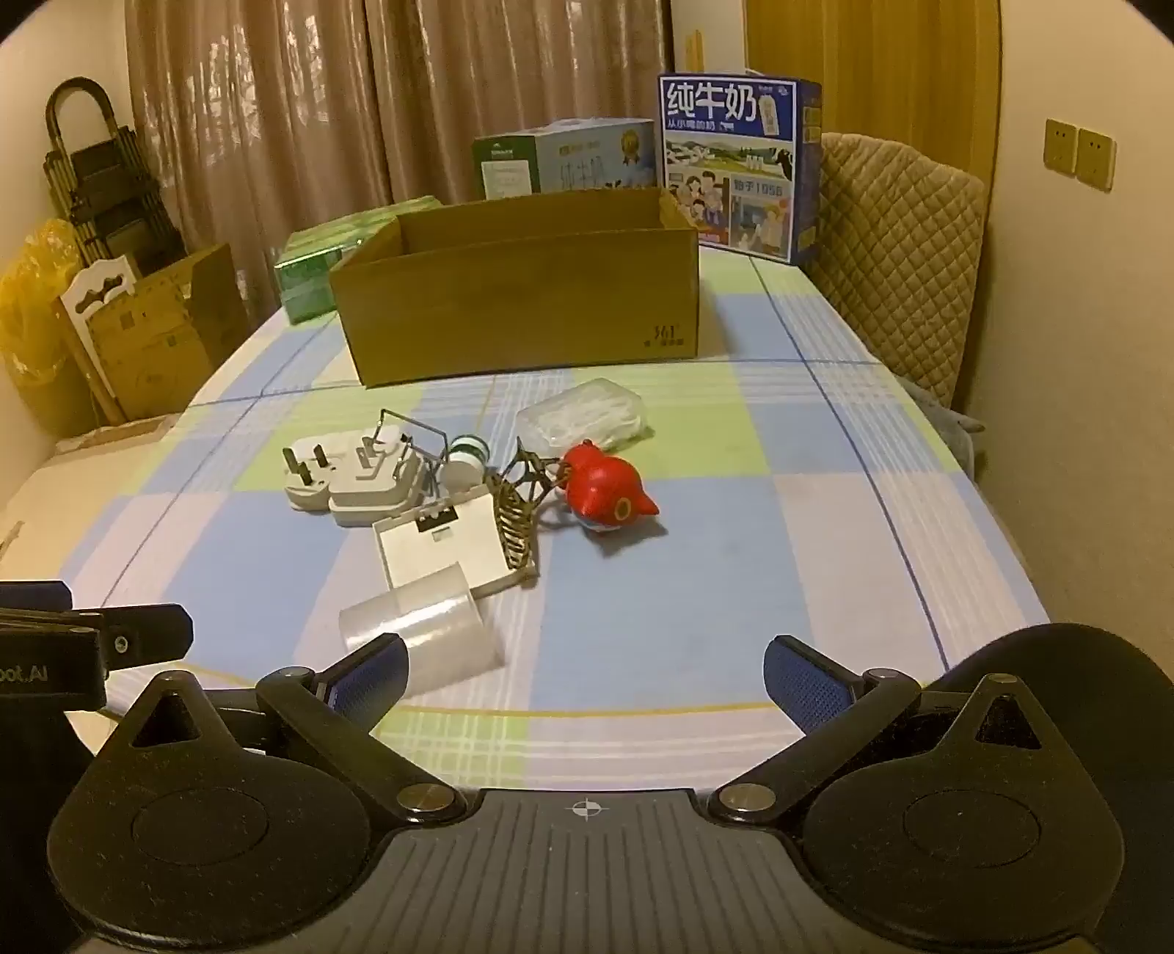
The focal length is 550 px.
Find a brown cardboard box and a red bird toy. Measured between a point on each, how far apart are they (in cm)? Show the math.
Brown cardboard box: pixel (556, 279), depth ≈ 44.6 cm
Red bird toy: pixel (605, 492), depth ≈ 31.3 cm
Offset in the image plane ≈ 19.1 cm
Depth offset = 44.6 − 31.3 = 13.3 cm
Straight-line distance = √(offset in the image plane² + depth offset²) = √(19.1² + 13.3²) = 23.3 cm
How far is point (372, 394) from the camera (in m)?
0.513
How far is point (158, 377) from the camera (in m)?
1.095
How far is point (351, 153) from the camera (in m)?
1.375
